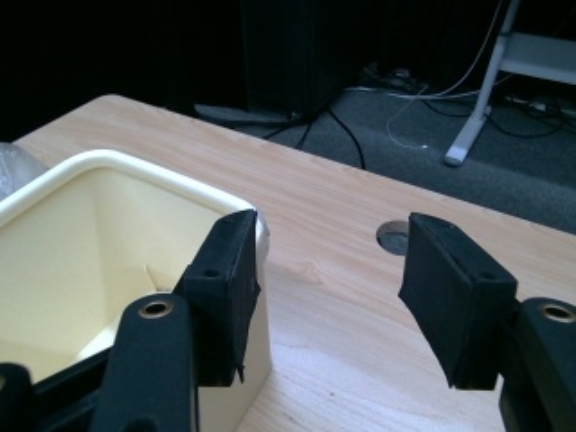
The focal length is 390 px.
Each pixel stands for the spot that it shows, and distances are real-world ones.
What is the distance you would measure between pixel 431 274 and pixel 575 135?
6.357 feet

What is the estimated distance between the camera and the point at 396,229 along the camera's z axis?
411 mm

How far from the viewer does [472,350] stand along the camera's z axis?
0.073m

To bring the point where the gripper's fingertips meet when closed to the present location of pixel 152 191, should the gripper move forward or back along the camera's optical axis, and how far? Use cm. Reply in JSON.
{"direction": "forward", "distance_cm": 14.9}

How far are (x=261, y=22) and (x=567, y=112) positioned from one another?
1401mm

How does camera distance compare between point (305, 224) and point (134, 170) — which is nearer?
point (134, 170)

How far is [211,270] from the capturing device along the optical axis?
0.074 metres

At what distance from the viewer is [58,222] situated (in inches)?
10.44

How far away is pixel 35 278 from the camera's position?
265 mm

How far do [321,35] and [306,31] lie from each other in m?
0.078

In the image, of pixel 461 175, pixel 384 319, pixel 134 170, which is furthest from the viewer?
pixel 461 175

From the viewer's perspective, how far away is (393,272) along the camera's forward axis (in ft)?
1.196

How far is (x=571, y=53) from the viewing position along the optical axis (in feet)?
4.575

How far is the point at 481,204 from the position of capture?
132.3cm

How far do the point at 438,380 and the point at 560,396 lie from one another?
0.269 metres

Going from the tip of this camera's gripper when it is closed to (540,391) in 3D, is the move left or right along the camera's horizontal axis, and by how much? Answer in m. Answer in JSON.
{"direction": "right", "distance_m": 0.026}

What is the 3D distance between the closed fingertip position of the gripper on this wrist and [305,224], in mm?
304

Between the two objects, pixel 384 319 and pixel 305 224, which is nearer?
pixel 384 319

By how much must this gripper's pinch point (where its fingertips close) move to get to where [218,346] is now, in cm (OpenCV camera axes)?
(-2.5, 1.8, -3.7)

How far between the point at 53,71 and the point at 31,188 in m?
1.016

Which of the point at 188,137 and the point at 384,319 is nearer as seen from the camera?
the point at 384,319

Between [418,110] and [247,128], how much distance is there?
79.0 cm

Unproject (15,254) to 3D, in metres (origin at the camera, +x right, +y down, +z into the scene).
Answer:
(-0.171, 0.024, 0.249)

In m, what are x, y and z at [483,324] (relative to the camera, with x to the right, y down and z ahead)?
(0.036, 0.020, 0.071)

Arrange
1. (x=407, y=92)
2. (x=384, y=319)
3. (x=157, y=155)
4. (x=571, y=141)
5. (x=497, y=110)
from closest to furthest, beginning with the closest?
(x=384, y=319)
(x=157, y=155)
(x=571, y=141)
(x=497, y=110)
(x=407, y=92)

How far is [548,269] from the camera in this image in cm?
35.6

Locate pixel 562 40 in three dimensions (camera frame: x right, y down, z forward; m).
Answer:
(1.004, -0.642, 1.392)
